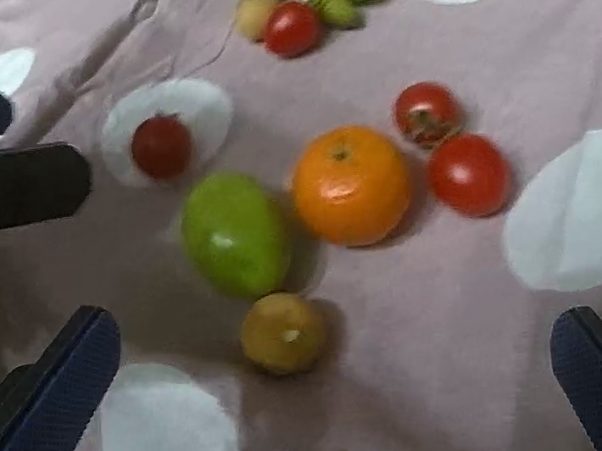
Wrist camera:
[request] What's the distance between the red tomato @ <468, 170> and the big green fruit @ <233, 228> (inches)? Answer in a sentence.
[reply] The vector from the red tomato @ <468, 170> to the big green fruit @ <233, 228> has a length of 3.3 inches.
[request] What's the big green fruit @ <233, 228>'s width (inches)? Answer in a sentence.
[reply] Measured across, the big green fruit @ <233, 228> comes to 1.4 inches.
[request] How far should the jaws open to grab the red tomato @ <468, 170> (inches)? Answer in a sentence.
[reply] To grasp the red tomato @ <468, 170>, the gripper must open about 1.3 inches.
